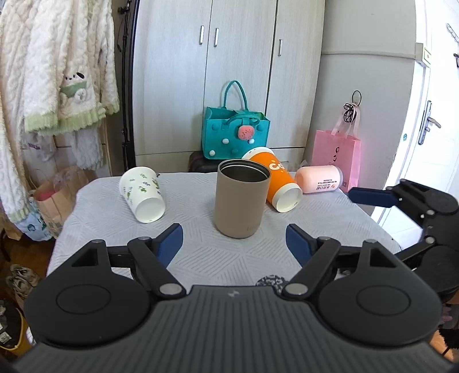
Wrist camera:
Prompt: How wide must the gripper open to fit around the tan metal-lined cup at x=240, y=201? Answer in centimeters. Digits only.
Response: 7.1

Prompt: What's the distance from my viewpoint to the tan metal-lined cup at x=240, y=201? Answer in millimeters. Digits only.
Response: 283

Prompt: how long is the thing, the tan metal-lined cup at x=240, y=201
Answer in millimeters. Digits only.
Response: 119

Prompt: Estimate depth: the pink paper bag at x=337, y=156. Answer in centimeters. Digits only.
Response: 99.5

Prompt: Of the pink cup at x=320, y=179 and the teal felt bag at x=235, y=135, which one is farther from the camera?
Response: teal felt bag

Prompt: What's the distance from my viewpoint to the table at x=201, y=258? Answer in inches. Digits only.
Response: 10.8

